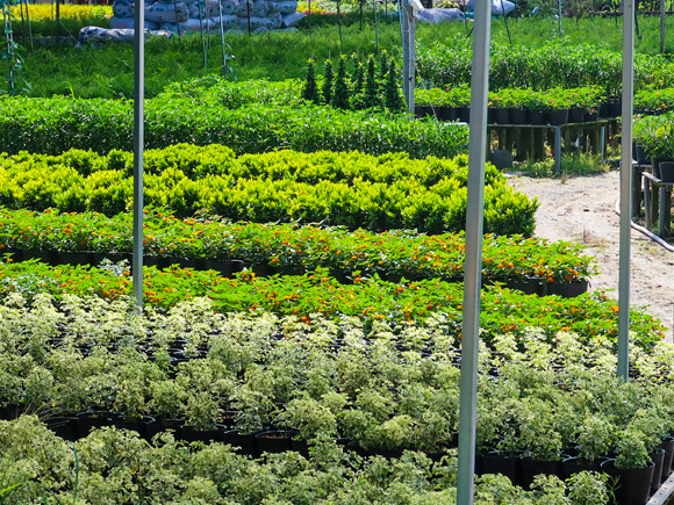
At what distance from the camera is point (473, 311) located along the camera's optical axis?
11.7 feet

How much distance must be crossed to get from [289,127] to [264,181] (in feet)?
11.0

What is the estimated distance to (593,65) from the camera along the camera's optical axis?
23068 mm

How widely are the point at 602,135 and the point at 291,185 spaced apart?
921 centimetres

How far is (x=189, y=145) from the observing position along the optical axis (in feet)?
48.3

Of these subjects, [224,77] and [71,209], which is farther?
[224,77]

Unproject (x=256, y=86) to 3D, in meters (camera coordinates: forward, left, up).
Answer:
(19.03, 1.18, 2.45)

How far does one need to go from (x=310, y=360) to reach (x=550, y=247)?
324 centimetres

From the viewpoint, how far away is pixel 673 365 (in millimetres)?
5792

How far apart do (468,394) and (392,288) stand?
4.11m

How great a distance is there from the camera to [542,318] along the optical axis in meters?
6.74

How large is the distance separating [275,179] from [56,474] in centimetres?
832

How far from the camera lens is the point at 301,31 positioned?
3323 centimetres

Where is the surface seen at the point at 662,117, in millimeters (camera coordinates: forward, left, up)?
(14665, -3801, 1577)

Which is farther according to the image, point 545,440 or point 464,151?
point 464,151

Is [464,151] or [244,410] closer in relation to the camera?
[244,410]

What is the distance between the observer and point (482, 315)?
6.80m

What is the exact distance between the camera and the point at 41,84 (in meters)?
25.5

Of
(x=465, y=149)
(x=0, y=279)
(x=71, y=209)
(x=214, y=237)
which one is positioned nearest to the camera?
(x=0, y=279)

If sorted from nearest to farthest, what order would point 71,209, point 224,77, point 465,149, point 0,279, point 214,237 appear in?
point 0,279, point 214,237, point 71,209, point 465,149, point 224,77

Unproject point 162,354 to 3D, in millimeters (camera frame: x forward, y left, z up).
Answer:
(6089, 812, -478)

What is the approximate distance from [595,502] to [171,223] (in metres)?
6.51

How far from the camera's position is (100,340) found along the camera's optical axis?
260 inches
